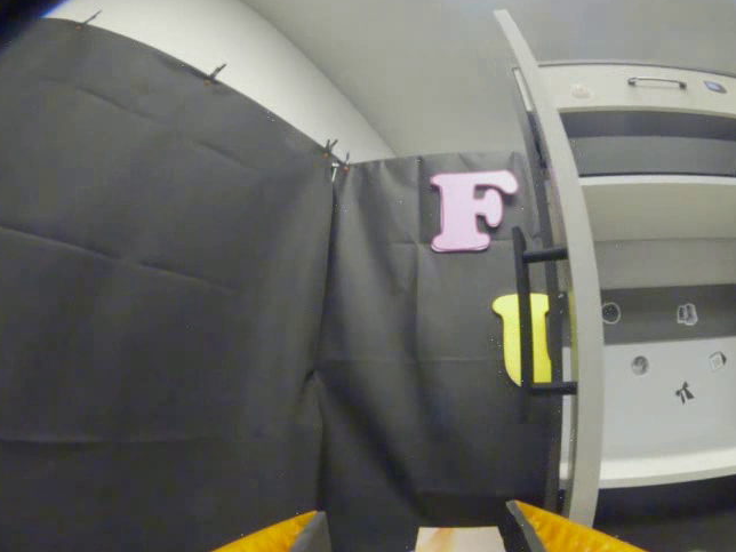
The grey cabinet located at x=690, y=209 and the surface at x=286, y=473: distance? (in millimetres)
It comes to 1200 millimetres.
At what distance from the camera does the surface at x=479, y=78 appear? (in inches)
I'd estimate 79.8 inches.
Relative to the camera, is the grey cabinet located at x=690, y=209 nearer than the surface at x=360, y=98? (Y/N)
Y.
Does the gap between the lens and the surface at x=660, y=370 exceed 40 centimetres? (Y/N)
Y.
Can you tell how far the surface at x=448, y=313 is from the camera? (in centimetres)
109.5 centimetres or so.
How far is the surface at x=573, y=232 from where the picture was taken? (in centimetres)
Somewhere near 21.3 centimetres.
